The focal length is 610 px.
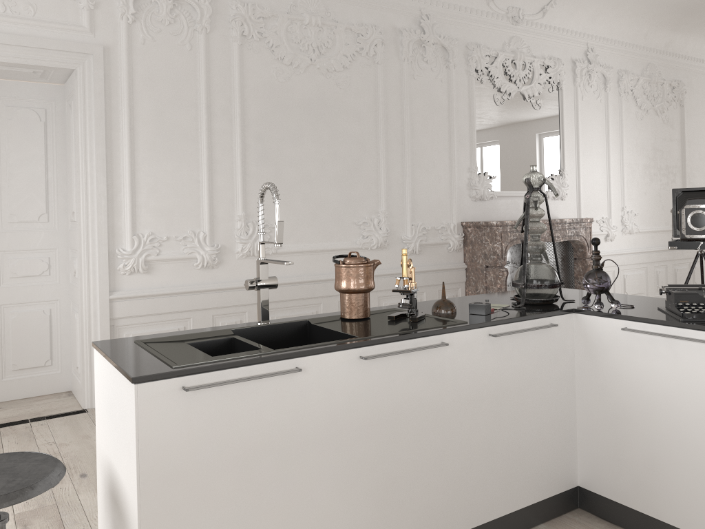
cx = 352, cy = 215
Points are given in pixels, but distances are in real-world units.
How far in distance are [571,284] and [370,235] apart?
2630mm

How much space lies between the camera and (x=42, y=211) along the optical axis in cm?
469

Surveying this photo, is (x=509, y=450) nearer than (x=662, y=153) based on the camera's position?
Yes

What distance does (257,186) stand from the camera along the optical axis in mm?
5057

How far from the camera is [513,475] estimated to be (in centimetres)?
248

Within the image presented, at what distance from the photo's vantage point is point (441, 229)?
6105 mm

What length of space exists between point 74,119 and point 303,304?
2328 millimetres

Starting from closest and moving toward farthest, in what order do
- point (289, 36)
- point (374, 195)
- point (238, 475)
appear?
point (238, 475), point (289, 36), point (374, 195)

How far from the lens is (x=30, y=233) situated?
4654mm

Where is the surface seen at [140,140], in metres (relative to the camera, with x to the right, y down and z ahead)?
(-1.59, -0.57, 4.55)

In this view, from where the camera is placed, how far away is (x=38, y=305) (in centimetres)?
468

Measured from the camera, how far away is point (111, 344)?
2145 millimetres

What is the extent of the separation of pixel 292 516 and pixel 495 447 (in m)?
0.90

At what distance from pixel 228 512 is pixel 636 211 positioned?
737 centimetres

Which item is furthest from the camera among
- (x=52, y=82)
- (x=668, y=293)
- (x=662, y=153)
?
(x=662, y=153)

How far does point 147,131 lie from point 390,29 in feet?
8.35

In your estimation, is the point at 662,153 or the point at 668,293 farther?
the point at 662,153

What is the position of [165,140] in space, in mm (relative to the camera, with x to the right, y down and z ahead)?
(-1429, -573, 4654)

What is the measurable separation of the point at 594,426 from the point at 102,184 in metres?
3.52

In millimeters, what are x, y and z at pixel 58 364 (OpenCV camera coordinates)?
(-2296, 1156, 4747)

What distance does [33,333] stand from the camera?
15.2 feet

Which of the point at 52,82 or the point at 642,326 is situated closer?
the point at 642,326

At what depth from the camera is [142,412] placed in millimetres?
1697
